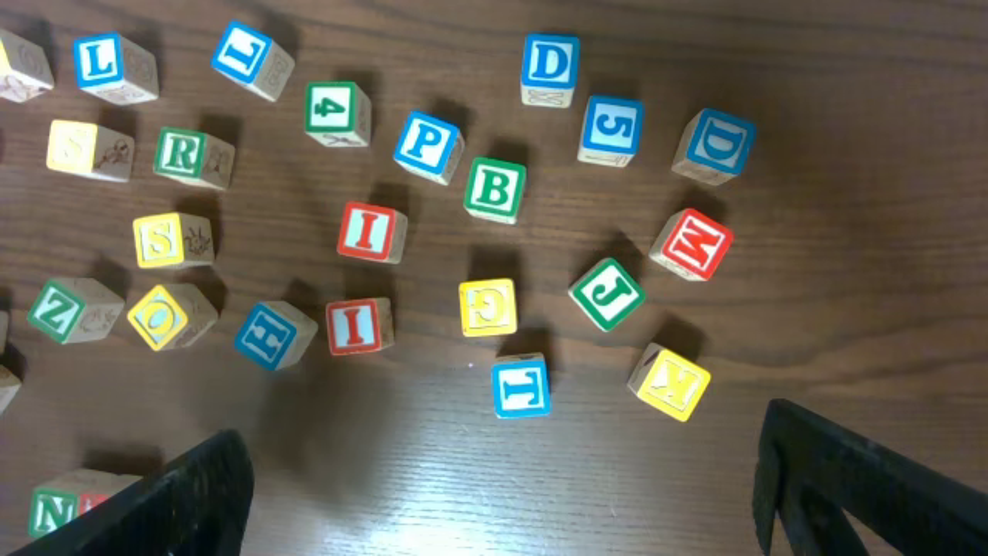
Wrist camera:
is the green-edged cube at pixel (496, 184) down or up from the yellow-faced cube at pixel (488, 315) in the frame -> Up
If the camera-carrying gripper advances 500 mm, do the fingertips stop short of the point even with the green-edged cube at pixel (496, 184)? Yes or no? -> No
